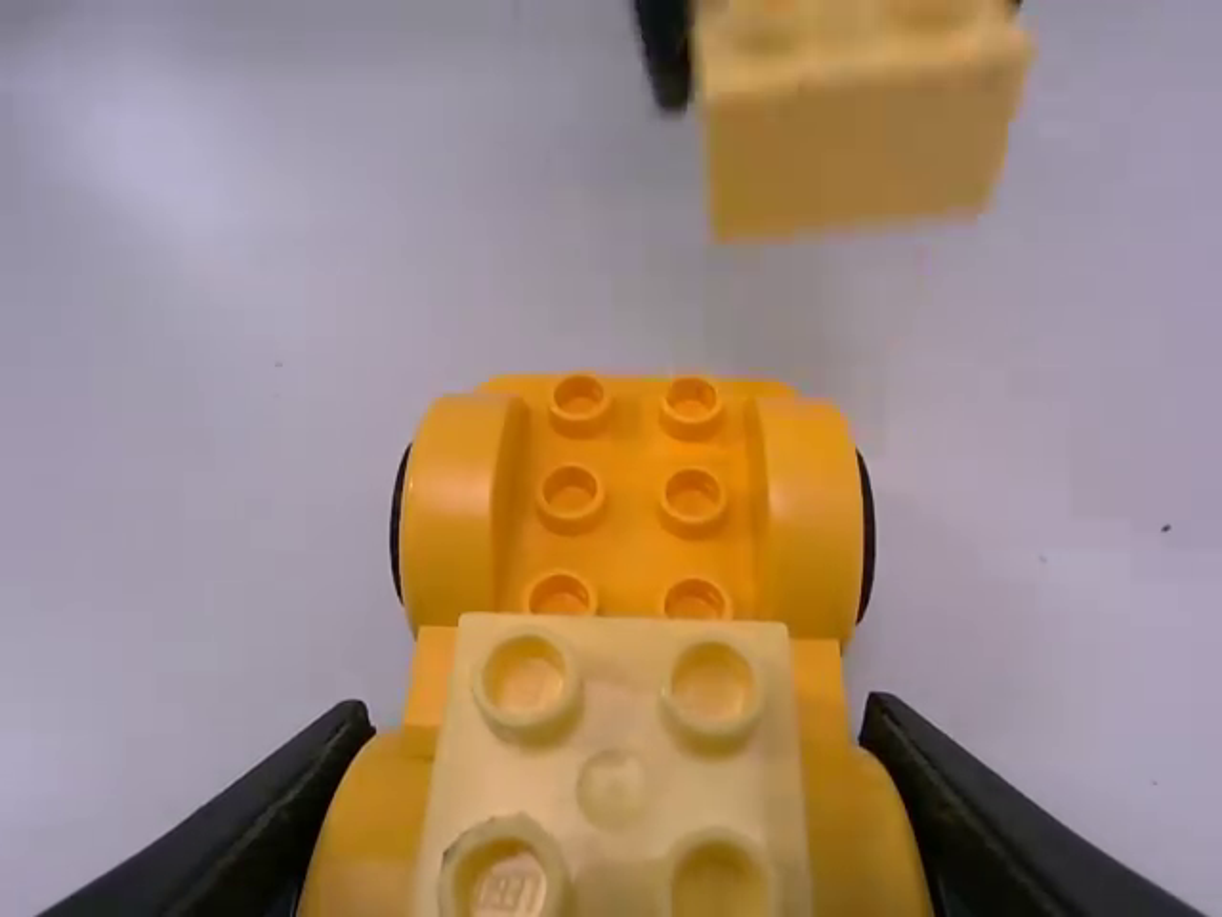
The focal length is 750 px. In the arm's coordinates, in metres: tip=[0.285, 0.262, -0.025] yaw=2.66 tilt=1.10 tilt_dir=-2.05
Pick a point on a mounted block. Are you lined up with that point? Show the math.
Mounted block: at (611, 765)
Going straight down, the gripper lands at: (618, 742)
Gap right in the image ≈ 0.000 m
Gap up in the image ≈ -0.010 m
Image right, in the arm's axes = (cos(yaw), sin(yaw)) = (cos(2.66), sin(2.66)) = (-0.886, 0.463)
Image up, in the arm's axes = (-sin(yaw), cos(yaw)) = (-0.463, -0.886)
Move = gap right × image right + gap up × image up = 0.000 × (-0.886, 0.463) + (-0.010) × (-0.463, -0.886) = (0.005, 0.009) m
Target = tip + move = (0.285, 0.262) + (0.005, 0.009) = (0.290, 0.271) m
Distance to move = √(0.005² + 0.009²) = 0.010 m
Lined up (within 0.02 m)? 0.010 < 0.02, so yes
